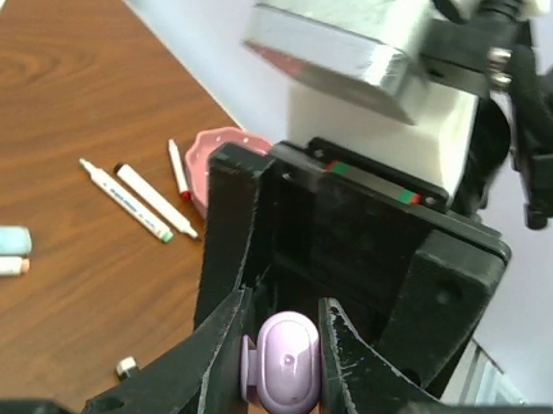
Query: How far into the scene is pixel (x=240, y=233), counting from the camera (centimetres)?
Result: Around 16.6 centimetres.
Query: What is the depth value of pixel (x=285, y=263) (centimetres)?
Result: Around 18.8 centimetres.
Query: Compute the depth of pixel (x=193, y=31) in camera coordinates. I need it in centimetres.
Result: Around 76.0 centimetres.
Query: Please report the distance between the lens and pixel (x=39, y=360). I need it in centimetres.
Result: Around 35.8 centimetres.
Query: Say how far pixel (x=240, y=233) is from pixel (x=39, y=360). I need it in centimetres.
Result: Around 26.6 centimetres.
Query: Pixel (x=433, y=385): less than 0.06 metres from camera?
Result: No.
